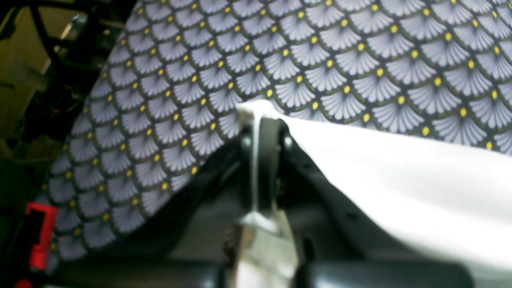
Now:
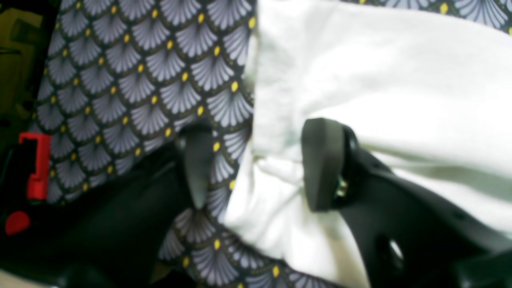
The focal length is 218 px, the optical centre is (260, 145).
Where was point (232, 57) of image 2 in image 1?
hidden
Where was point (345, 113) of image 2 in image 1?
hidden
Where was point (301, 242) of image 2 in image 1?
out of view
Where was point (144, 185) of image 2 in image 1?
on the gripper
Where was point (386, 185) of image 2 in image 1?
on the gripper
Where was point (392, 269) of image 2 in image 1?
on the gripper
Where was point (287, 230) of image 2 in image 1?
out of view
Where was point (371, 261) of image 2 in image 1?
on the gripper
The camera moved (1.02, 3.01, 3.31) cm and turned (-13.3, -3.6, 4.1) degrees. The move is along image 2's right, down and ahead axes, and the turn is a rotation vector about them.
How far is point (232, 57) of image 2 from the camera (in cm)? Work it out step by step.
Same point in image 1: hidden, so can't triangulate
Estimated depth ≈ 14.0 cm
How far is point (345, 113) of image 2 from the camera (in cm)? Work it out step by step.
Same point in image 1: hidden, so can't triangulate
Estimated depth ≈ 11.0 cm
